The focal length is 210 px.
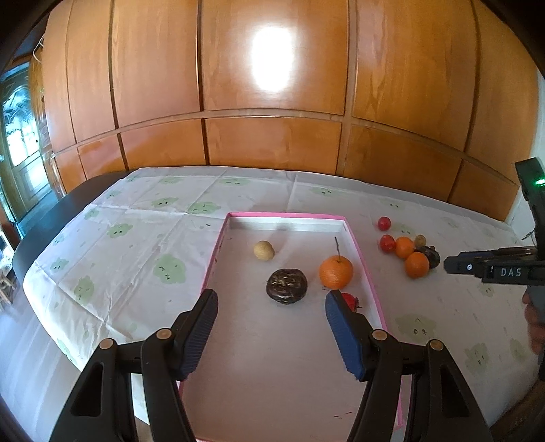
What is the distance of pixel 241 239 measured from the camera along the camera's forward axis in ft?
1.025

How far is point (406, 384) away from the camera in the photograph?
0.469ft

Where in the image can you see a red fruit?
[349,301]

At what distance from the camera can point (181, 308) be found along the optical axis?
0.223 m

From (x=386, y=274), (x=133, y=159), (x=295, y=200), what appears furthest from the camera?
(x=133, y=159)

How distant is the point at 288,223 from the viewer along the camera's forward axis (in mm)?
325

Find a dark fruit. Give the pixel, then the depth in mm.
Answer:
[287,285], 220 mm

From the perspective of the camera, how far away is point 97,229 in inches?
13.59

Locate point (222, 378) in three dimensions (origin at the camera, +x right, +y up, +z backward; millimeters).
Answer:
(-45, -134, -160)

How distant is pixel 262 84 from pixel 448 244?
0.562 metres

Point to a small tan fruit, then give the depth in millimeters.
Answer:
(264, 250), 266 millimeters

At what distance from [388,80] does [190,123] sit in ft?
1.784

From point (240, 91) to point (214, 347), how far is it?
1.776 feet

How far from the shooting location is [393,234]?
339 millimetres

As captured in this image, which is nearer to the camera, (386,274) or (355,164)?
(386,274)

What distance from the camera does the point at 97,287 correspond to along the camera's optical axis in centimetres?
23.2

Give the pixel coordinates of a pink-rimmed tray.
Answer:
(231,217)

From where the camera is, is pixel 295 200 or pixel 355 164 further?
pixel 355 164

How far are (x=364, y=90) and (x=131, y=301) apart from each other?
612 mm

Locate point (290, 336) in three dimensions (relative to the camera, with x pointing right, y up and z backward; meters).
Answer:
(0.020, -0.103, -0.198)

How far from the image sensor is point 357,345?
68 mm
